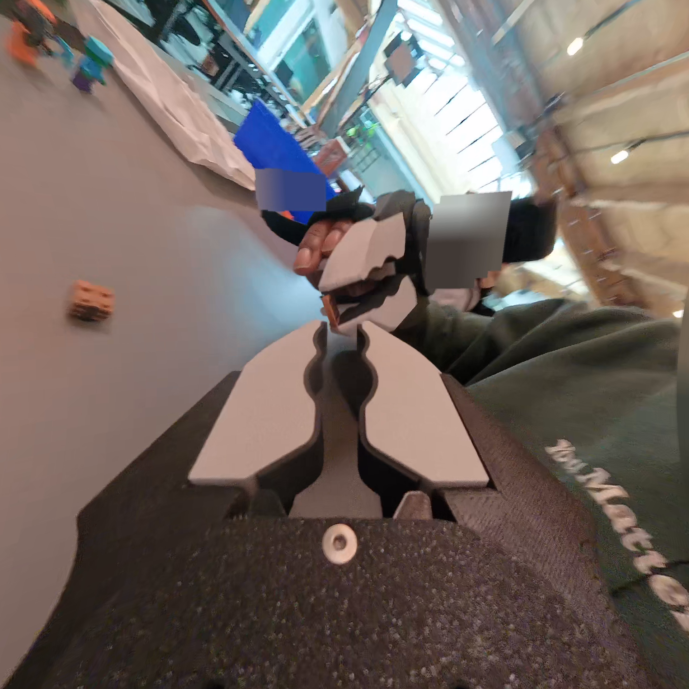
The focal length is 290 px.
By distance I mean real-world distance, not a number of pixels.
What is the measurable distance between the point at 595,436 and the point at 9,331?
0.362 meters

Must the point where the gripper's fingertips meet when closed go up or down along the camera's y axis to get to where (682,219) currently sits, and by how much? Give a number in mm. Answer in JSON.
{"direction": "up", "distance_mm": 1382}

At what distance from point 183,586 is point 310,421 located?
4.0 centimetres

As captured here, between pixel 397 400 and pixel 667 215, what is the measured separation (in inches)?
202.79

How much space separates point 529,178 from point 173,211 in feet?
17.696

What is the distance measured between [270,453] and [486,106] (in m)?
5.845

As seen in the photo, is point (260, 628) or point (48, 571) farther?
point (48, 571)

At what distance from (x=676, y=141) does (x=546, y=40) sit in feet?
5.865

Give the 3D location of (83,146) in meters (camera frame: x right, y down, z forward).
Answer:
(-0.211, -0.160, 0.233)

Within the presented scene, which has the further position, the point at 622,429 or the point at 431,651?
the point at 622,429

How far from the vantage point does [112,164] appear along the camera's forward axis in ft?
0.816

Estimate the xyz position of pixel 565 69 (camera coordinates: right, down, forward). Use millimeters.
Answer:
(2517, -3130, 3294)

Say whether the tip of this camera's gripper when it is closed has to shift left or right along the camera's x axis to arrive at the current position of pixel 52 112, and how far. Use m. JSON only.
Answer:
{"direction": "left", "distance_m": 0.228}

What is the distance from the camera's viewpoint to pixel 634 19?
247.4 centimetres

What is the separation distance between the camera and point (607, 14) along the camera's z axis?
2602 millimetres

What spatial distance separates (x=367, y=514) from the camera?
0.243 meters

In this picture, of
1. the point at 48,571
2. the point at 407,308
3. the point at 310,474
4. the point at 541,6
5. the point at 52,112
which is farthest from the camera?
the point at 541,6

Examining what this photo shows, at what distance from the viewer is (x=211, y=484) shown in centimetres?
6.2

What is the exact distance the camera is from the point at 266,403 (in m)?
0.081

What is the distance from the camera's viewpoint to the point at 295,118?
14.970ft

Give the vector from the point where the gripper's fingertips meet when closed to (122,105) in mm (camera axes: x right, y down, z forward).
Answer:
(-246, -257, 178)

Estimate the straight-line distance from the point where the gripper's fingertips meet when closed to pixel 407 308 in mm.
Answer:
78

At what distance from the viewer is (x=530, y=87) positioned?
368.8cm

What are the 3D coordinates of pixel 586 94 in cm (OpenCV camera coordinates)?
(274.1, -283.0, 327.8)

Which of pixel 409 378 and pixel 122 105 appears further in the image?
pixel 122 105

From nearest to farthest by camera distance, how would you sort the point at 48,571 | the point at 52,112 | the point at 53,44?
the point at 48,571
the point at 52,112
the point at 53,44

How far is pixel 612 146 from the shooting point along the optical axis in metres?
3.414
